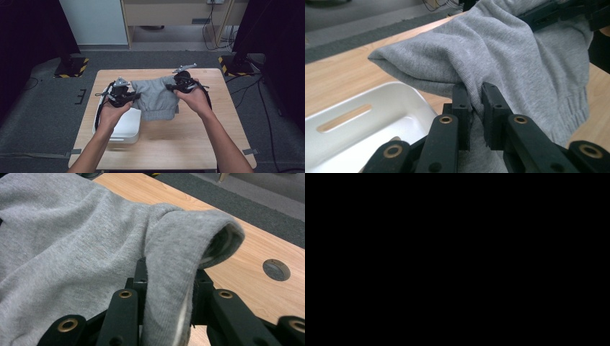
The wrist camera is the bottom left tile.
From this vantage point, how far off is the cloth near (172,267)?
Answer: 7.2 centimeters.
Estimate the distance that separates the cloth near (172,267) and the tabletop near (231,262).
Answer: 29.5 centimeters.
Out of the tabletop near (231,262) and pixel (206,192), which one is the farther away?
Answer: Pixel (206,192).
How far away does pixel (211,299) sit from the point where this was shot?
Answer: 7.3 centimeters.
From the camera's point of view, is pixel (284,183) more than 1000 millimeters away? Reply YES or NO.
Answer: YES.
